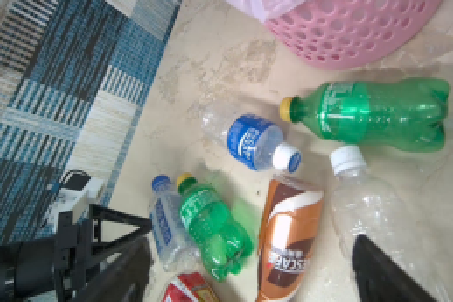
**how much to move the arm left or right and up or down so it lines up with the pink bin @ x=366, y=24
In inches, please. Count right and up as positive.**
[4.5, 2.8]

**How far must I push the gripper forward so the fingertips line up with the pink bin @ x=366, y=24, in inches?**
6.7

